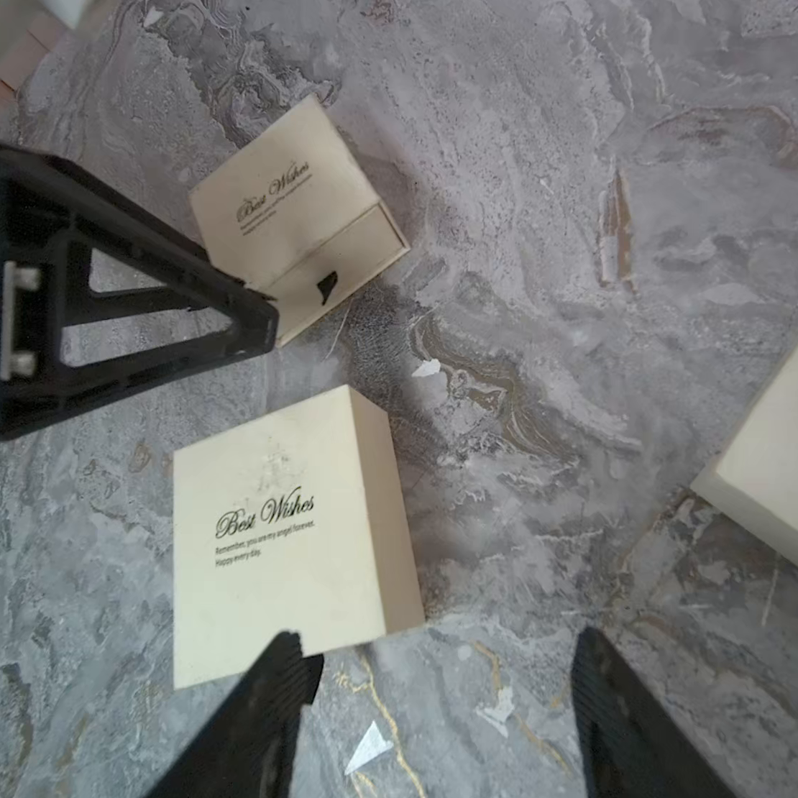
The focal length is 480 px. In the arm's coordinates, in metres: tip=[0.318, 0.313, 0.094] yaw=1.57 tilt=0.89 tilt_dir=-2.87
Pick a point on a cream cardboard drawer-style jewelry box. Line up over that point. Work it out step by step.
Cream cardboard drawer-style jewelry box: at (298, 231)
Where the gripper would land: (516, 632)
Offset right in the picture ≈ -0.078 m
Offset up in the picture ≈ 0.144 m
Picture right, in the arm's axes = (cos(yaw), sin(yaw)) = (cos(1.57), sin(1.57)) = (0.001, 1.000)
Picture up, in the arm's axes = (-sin(yaw), cos(yaw)) = (-1.000, 0.001)
Move = offset right * picture right + offset up * picture up = -0.078 * (0.001, 1.000) + 0.144 * (-1.000, 0.001) = (-0.144, -0.078) m
Target = tip + move = (0.318, 0.313) + (-0.144, -0.078) = (0.174, 0.235) m
Length of the move = sqrt((-0.144)^2 + (-0.078)^2) = 0.164 m
Lined up before the move (within 0.02 m)? 0.164 >= 0.02, so no
